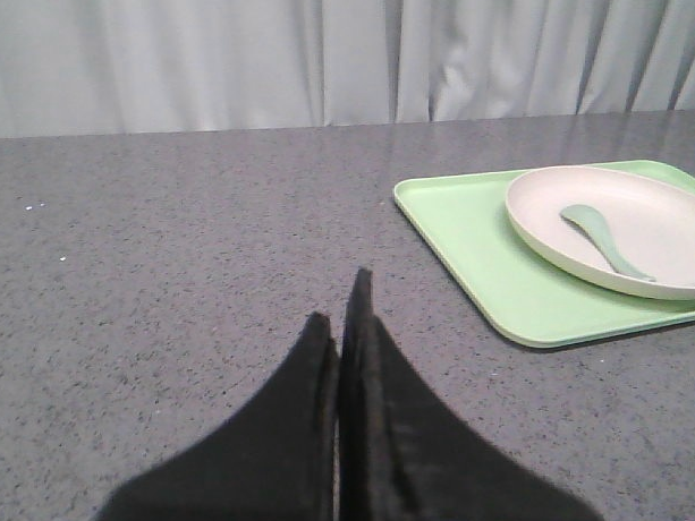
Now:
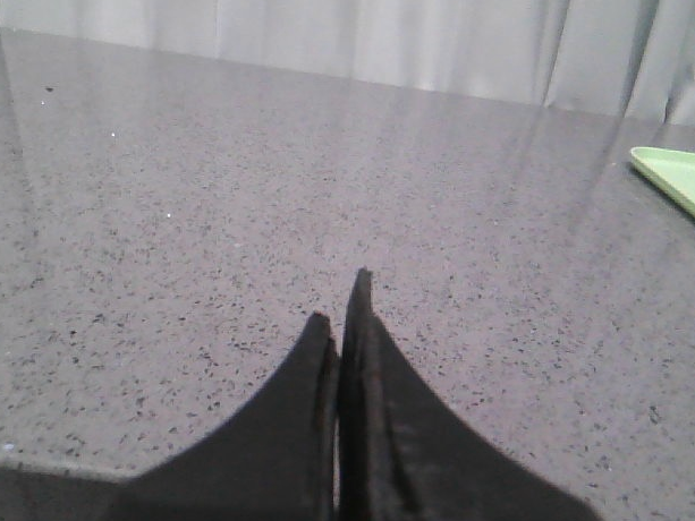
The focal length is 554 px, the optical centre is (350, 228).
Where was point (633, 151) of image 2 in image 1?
[396, 188]
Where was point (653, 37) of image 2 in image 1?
[404, 50]
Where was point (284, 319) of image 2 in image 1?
out of view
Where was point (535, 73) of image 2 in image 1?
[308, 97]
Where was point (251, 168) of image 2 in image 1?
[14, 334]
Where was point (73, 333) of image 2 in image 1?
out of view
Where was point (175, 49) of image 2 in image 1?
out of view
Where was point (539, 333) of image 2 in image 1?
hidden
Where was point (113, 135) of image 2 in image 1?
out of view
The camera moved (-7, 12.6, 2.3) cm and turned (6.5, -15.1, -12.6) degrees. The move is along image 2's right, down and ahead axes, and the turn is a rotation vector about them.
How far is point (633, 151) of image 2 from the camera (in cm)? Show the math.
In image 1: (396, 188)
Lens distortion: small
Corrected for the turn = (396, 188) rotated by (-6.5, 15.1, 12.6) degrees = (550, 279)
Disparity in y = 279 − 151 = 128 px
Pixels from centre = 279 − 228 = 51 px
Depth = (focal length × move down − pixels from centre × move ahead) / disparity = (554 × 12.6 − 51 × 2.3) / 128 = (6980.4 − 117.3) / 128 = 6863.1 / 128 = 53.6 cm
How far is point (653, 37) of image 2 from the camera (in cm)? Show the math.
In image 1: (404, 50)
Lens distortion: small
Corrected for the turn = (404, 50) rotated by (-6.5, 15.1, 12.6) degrees = (587, 140)
Disparity in y = 140 − 37 = 103 px
Pixels from centre = 140 − 228 = -88 px
Depth = (focal length × move down − pixels from centre × move ahead) / disparity = (554 × 12.6 − (-88) × 2.3) / 103 = (6980.4 − (-202.4)) / 103 = 7182.8 / 103 = 69.7 cm
